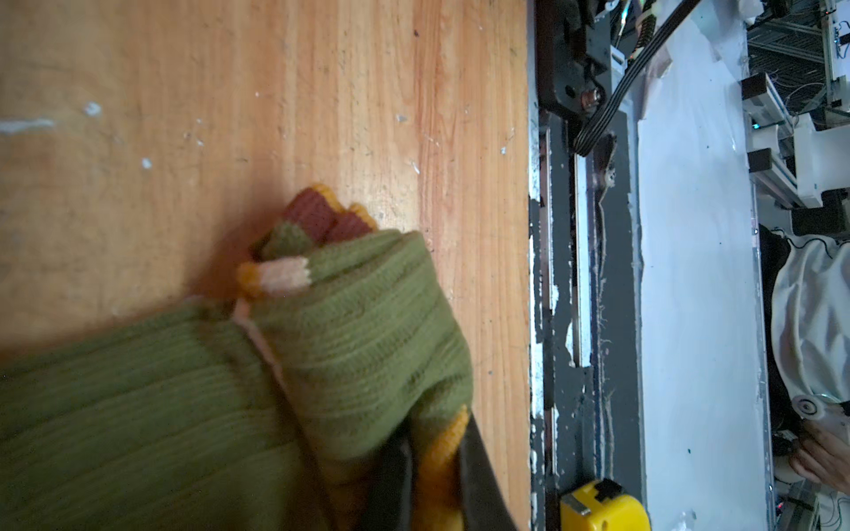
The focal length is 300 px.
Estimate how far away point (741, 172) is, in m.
0.412
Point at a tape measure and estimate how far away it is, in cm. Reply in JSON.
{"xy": [597, 507], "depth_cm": 15.9}
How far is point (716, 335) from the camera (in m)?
0.328
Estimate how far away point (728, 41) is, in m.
0.408
